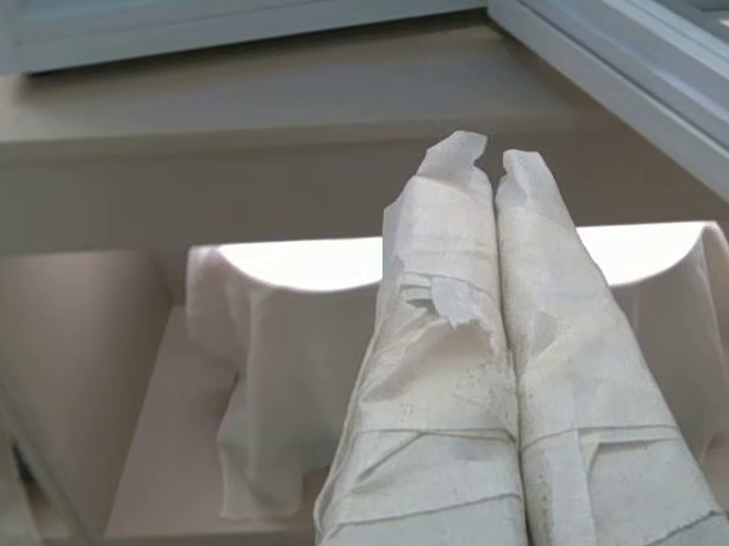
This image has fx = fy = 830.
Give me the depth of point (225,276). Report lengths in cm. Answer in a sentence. In camera coordinates, point (225,276) has a depth of 85.0 cm.
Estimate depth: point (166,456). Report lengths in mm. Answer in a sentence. The distance between the lens and point (166,456) is 962 mm.
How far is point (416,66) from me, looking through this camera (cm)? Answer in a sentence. Point (416,66) sits 57.9 cm from the camera.
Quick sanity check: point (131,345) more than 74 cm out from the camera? Yes
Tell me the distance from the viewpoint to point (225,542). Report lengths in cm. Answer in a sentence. Seen from the camera, point (225,542) lies at a depth of 90.2 cm.
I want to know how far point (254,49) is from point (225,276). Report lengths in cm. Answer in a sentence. The segment joining point (254,49) and point (225,276) has a length of 29.8 cm.
